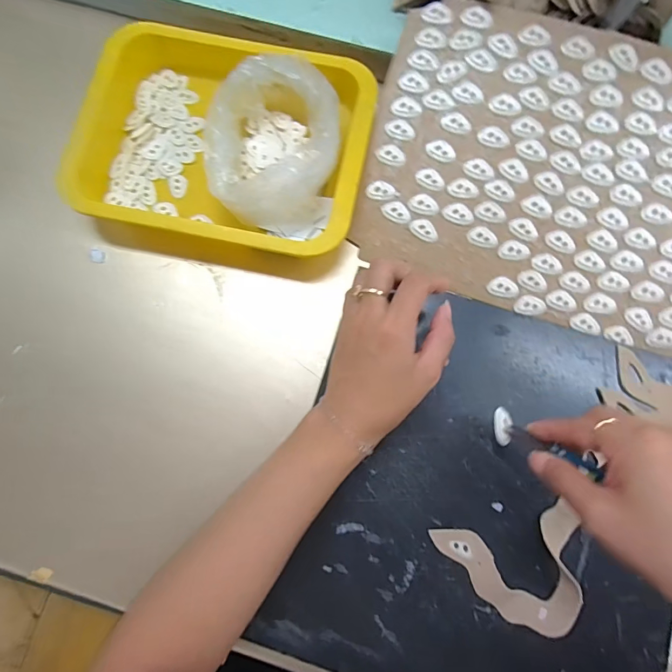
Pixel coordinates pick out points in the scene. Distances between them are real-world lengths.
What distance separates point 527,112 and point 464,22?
9.5 cm

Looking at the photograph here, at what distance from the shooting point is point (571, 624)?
299 millimetres

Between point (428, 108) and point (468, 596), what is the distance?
15.73 inches

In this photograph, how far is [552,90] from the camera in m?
0.348

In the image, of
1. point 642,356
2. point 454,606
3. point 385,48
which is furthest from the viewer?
point 385,48

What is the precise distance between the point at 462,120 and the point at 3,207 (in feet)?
1.648

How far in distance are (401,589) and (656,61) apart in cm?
46.9

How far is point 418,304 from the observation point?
0.270 meters

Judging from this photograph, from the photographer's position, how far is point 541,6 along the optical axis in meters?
0.361

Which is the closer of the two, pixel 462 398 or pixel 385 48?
pixel 462 398

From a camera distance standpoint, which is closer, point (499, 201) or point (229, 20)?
point (499, 201)

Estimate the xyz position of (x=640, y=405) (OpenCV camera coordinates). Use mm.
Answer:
(245, 56, 330)

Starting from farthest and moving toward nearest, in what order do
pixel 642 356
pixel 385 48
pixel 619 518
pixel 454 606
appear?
pixel 385 48, pixel 642 356, pixel 454 606, pixel 619 518

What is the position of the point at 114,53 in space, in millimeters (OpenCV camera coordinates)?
(-198, -253, 368)

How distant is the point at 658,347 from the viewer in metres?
0.359

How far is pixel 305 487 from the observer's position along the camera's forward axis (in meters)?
0.281

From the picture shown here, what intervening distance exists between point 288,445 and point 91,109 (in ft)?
1.128

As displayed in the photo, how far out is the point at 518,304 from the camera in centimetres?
36.9

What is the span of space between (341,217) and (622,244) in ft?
0.804

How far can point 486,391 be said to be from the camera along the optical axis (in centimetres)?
33.7

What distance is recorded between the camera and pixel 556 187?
356 millimetres

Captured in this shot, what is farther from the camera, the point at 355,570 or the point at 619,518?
the point at 355,570

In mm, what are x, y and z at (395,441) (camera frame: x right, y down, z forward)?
(47, 84, 329)
